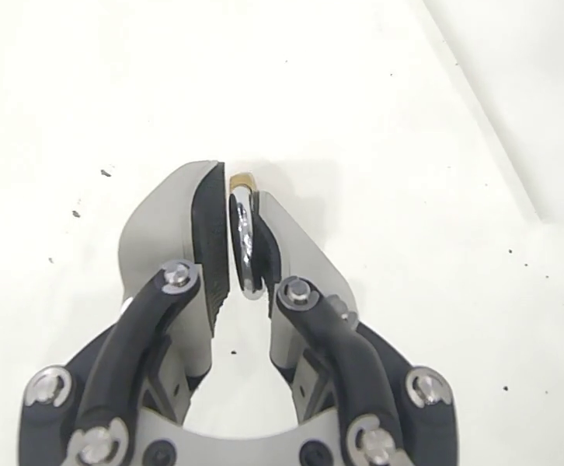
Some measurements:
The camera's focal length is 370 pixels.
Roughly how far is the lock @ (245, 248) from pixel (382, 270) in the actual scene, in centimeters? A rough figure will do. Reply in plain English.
~8 centimetres
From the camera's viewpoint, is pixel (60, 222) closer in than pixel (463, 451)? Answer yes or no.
Yes.
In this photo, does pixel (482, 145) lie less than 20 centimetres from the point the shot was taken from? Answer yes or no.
Yes.
